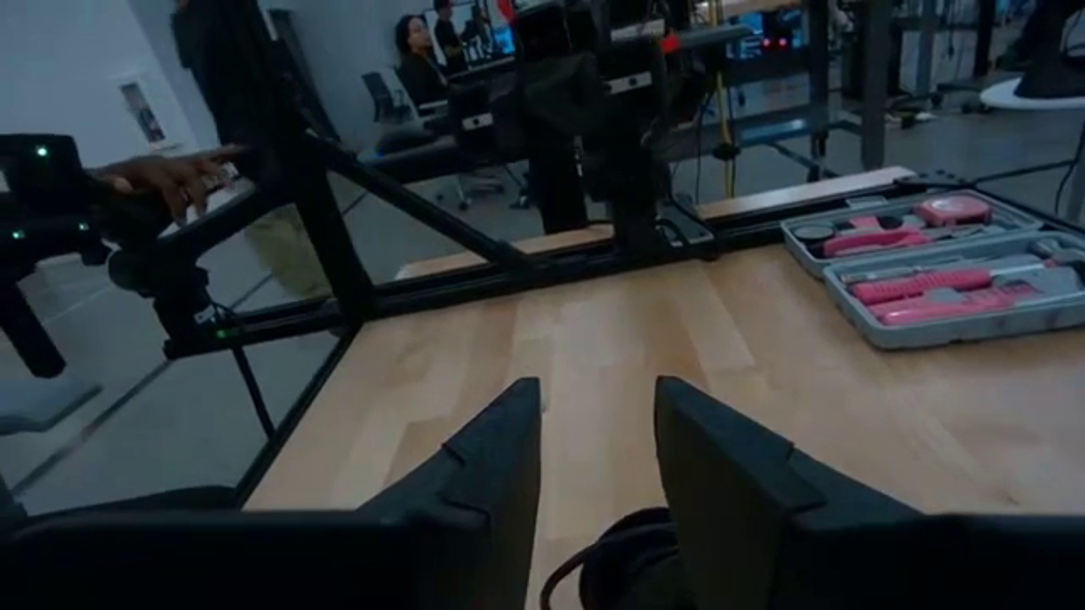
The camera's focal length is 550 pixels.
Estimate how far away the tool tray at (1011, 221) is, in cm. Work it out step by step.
Real size ≈ 21.4 cm
Edges: (790, 251), (1003, 204)
Apparent size = √((1003 − 790)² + (251 − 204)²) = 218 px
Distance = focal length × real size / apparent size = 550 × 21.4 / 218 = 54.0 cm
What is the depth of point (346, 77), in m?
4.421
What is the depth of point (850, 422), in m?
0.367
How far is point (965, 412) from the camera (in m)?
0.353
